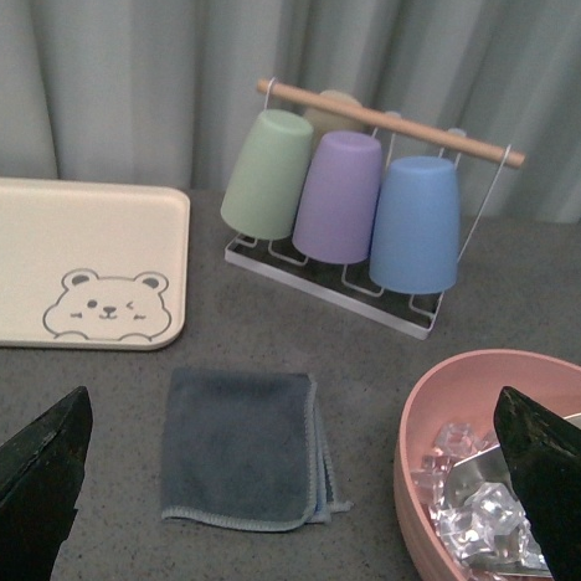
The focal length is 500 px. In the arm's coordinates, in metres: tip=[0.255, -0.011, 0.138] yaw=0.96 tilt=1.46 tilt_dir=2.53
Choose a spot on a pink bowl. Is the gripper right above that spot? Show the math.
Pink bowl: at (428, 409)
Going straight down, the gripper lands: below the picture
Error right in the picture: about 0.135 m
Error up in the picture: about 0.156 m
Picture right, in the arm's axes = (cos(yaw), sin(yaw)) = (cos(0.96), sin(0.96)) = (0.574, 0.819)
Picture up, in the arm's axes = (-sin(yaw), cos(yaw)) = (-0.819, 0.574)
Move = error right * picture right + error up * picture up = 0.135 * (0.574, 0.819) + 0.156 * (-0.819, 0.574) = (-0.050, 0.200) m
Goal = tip + move = (0.255, -0.011) + (-0.050, 0.200) = (0.205, 0.189) m
Length of the move = sqrt((-0.050)^2 + 0.200^2) = 0.206 m
Lined up (within 0.02 m)? 0.206 >= 0.02, so no
